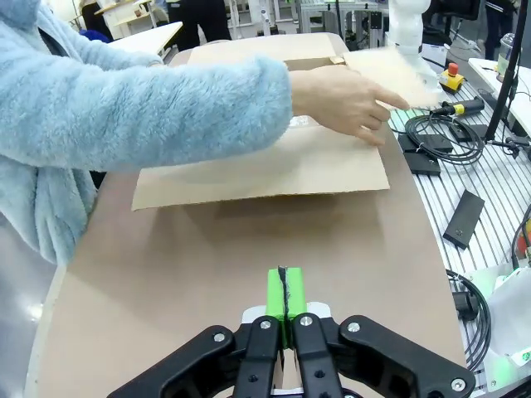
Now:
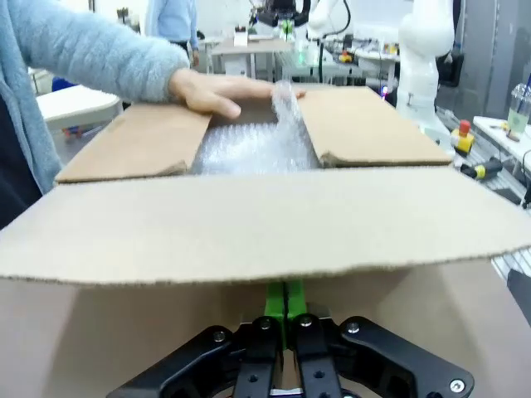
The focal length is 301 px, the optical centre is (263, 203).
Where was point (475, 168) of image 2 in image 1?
[454, 106]
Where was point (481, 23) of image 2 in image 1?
out of view
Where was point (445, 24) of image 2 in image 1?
out of view
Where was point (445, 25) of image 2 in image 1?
out of view
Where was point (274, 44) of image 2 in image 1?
out of view
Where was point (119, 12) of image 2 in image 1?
out of view
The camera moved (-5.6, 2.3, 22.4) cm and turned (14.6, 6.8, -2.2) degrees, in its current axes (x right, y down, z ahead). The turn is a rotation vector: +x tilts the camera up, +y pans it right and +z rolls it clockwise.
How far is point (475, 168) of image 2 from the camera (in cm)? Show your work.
Same point in image 1: (454, 106)
Lens distortion: too large to triangulate
Depth: about 63.9 cm
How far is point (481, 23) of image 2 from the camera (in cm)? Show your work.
Same point in image 1: out of view, so can't triangulate
Depth: about 239.2 cm
